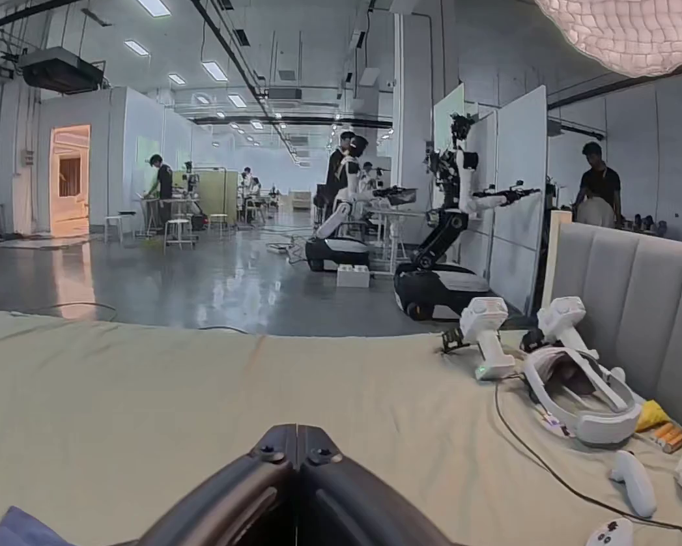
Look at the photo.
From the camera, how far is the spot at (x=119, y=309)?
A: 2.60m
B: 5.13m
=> A
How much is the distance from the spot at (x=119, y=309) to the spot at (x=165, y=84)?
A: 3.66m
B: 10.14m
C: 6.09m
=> C
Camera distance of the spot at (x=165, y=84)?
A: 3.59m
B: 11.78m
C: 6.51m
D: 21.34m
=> C
